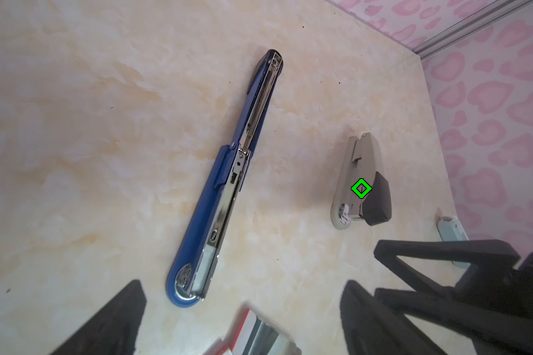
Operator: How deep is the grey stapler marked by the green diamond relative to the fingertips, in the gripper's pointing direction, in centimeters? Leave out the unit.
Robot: 20.6
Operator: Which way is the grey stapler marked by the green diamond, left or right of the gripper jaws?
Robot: right
